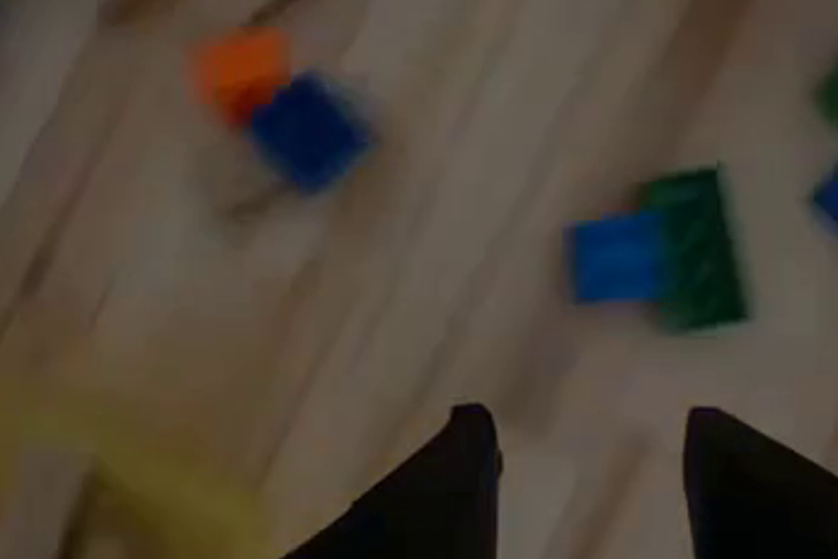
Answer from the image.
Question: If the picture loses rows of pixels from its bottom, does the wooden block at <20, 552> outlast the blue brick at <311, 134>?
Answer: No

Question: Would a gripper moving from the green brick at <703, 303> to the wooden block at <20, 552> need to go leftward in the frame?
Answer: Yes

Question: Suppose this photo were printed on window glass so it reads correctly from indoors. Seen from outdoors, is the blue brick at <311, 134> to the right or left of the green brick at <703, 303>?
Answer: Right

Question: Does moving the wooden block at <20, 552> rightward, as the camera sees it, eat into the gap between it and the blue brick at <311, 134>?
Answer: Yes

